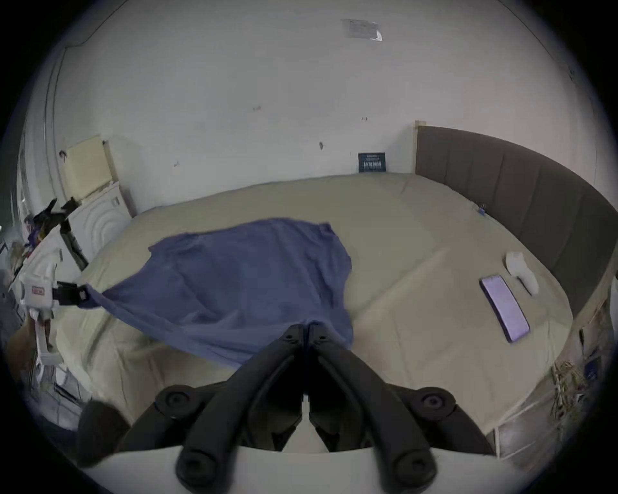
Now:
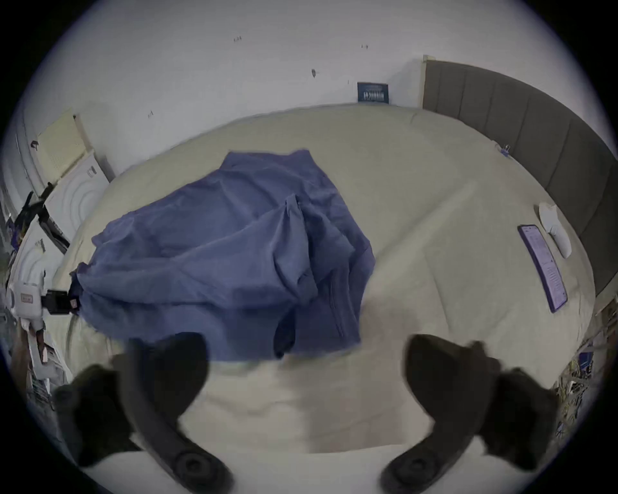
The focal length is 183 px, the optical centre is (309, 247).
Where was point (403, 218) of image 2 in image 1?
[379, 288]
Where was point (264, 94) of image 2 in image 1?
[279, 162]
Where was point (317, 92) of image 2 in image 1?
[324, 163]
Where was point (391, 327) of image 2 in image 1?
[364, 355]
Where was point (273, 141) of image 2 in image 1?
[289, 218]
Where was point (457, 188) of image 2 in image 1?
[426, 259]
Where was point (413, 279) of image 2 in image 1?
[380, 327]
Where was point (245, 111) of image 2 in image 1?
[262, 176]
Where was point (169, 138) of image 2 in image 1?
[193, 190]
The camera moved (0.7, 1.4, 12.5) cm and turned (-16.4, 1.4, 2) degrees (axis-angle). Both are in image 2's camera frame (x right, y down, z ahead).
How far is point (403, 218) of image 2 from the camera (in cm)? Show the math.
Same point in image 1: (379, 288)
Lens distortion: too large to triangulate
Depth ≈ 20.5 cm
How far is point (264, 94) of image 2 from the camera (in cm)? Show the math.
Same point in image 1: (279, 162)
Lens distortion: too large to triangulate
Depth ≈ 69.7 cm
